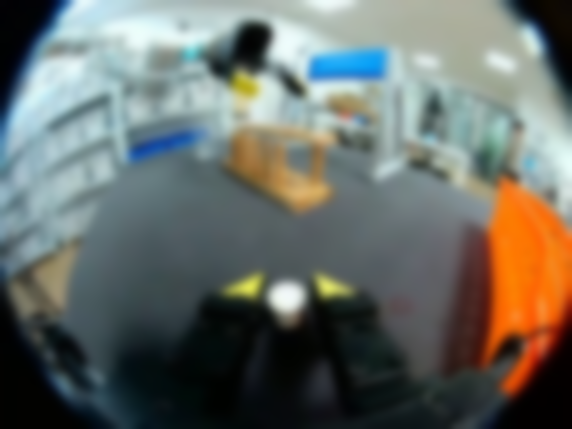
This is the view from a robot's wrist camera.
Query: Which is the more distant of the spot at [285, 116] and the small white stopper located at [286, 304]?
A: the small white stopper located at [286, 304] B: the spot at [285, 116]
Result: B
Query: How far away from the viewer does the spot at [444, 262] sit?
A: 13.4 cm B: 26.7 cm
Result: A
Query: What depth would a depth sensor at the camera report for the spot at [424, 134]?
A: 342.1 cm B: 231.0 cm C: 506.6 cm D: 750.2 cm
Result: B
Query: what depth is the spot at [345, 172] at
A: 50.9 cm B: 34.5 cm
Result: B
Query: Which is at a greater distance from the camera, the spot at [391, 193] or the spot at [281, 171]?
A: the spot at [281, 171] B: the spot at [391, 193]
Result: B
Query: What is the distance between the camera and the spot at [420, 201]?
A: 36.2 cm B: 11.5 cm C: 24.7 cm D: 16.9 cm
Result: C
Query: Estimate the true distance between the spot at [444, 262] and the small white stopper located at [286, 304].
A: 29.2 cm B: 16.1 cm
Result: B
